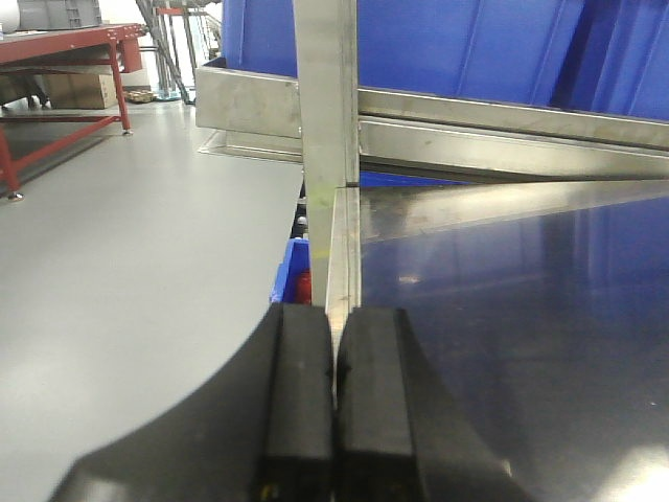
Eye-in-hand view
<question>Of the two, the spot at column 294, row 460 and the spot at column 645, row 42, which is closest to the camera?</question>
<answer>The closer one is the spot at column 294, row 460.</answer>
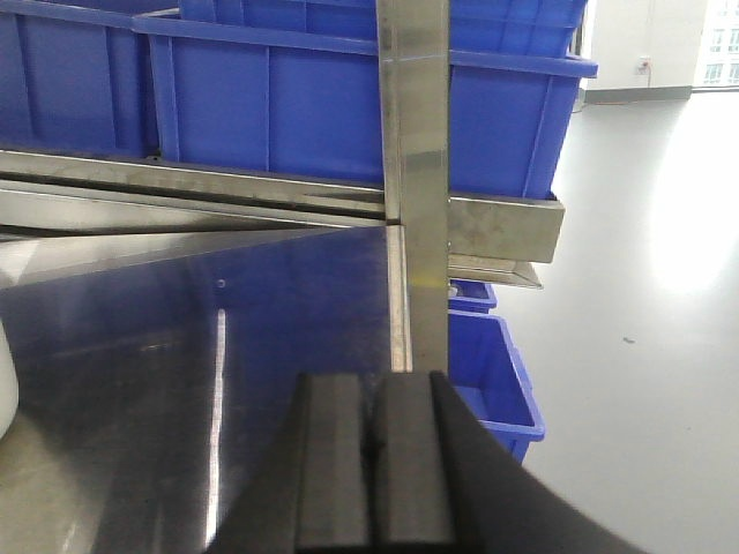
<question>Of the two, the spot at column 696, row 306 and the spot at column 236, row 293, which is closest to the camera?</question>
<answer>The closer one is the spot at column 236, row 293.</answer>
